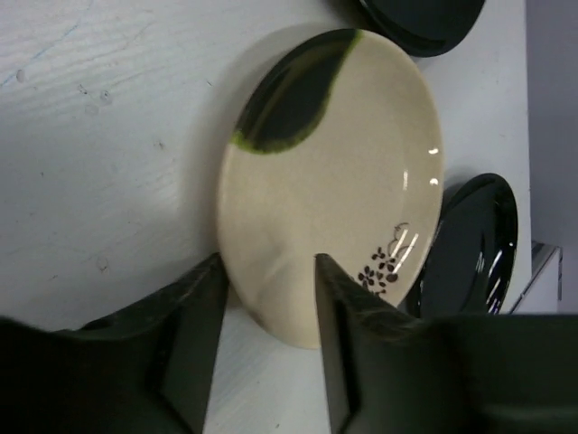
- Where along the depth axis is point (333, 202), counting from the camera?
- 0.185 m
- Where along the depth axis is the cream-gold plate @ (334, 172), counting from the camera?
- 0.182 m
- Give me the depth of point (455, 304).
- 0.279 m
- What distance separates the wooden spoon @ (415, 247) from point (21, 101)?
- not visible
